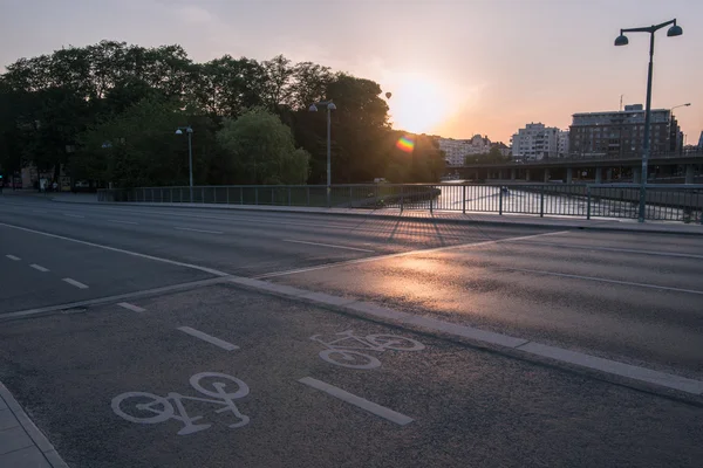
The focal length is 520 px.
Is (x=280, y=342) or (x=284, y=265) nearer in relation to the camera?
(x=280, y=342)

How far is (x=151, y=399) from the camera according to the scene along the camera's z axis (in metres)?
4.39

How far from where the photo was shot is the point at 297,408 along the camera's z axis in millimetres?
4145

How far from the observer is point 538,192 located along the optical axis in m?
22.2

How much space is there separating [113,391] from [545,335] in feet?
14.7

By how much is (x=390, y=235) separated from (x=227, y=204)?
2539cm

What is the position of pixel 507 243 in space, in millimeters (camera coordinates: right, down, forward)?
(4295, 273, 14383)

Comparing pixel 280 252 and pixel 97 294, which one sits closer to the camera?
pixel 97 294

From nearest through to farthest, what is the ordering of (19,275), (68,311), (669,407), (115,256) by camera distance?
1. (669,407)
2. (68,311)
3. (19,275)
4. (115,256)

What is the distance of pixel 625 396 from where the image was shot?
4.27 m

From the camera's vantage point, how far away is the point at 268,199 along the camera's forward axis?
119ft

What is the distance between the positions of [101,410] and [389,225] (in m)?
17.1

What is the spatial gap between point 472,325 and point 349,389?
2.38m

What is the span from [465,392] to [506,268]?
6.39 metres

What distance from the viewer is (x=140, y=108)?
66438mm

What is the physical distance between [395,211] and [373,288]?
18567mm

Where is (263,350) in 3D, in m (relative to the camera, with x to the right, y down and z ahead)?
(-0.94, 1.24, 5.56)

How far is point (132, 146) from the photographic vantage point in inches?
2293

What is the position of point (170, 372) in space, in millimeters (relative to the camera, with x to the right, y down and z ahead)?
(-1720, 1319, 4977)

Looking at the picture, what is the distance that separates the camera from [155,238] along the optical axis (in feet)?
55.1

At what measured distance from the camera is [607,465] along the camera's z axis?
3.27 metres

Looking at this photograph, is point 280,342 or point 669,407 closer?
point 669,407

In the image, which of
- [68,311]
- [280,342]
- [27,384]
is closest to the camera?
[27,384]
